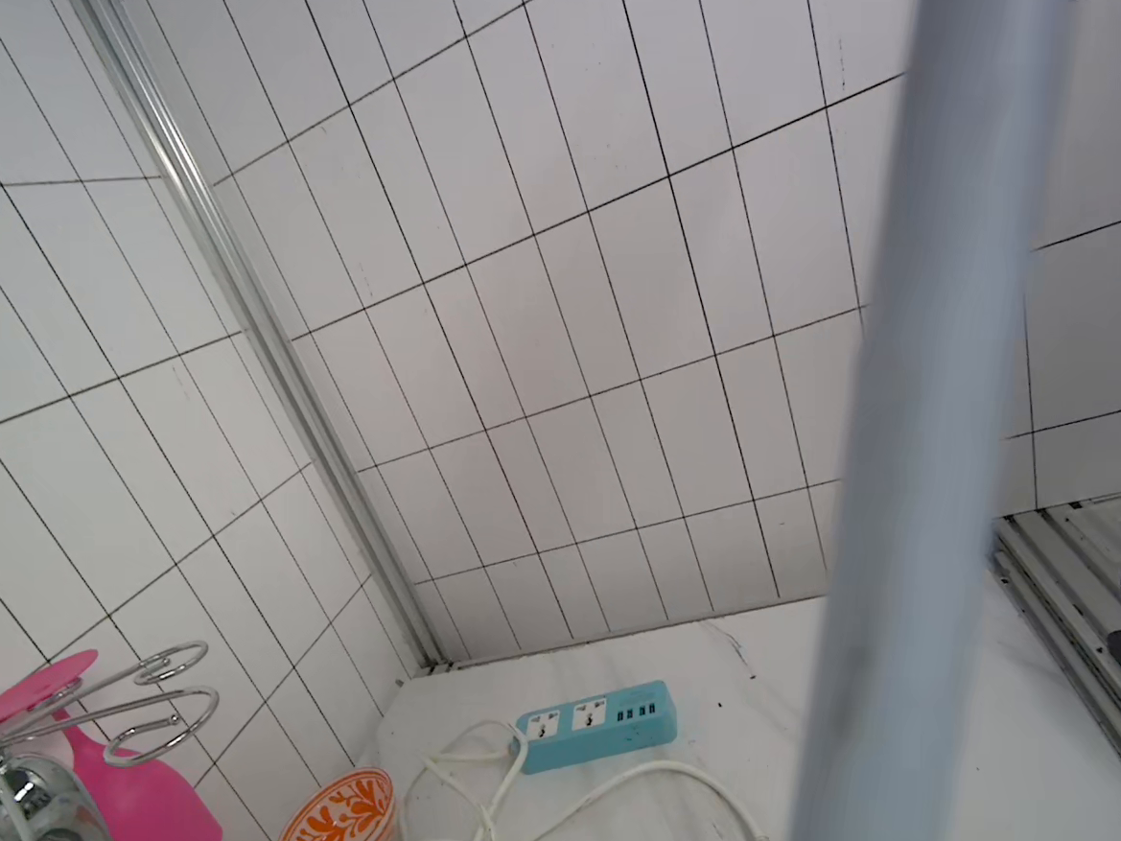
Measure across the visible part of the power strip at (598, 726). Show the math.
True size ~ 13.5 cm
Opposite edges: (529, 742), (673, 709)
Size in the image = sqrt((673 - 529)**2 + (742 - 709)**2) = 148 px
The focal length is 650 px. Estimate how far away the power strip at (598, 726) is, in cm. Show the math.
Distance = focal length * true size / size in the image = 650 * 13.5 / 148 = 59.3 cm
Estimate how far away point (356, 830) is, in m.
0.601
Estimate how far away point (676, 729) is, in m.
0.581
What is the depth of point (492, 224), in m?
0.633
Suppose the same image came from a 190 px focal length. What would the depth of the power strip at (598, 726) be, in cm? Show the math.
Distance = focal length * true size / size in the image = 190 * 13.5 / 148 = 17.3 cm
